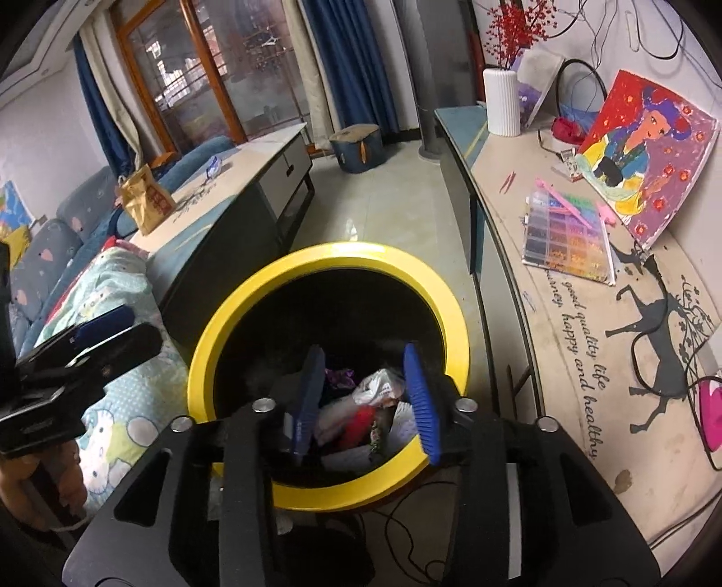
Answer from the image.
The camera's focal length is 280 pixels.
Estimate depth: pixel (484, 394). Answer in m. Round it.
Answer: ~0.58 m
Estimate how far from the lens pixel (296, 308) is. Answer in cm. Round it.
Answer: ~34 cm
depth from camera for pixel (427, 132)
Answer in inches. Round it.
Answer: ~56 in
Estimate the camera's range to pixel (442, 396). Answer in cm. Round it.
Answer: ~8 cm
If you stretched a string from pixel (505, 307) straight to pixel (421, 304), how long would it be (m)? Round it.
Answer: ~0.21 m
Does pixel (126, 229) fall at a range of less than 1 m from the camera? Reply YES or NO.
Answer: NO
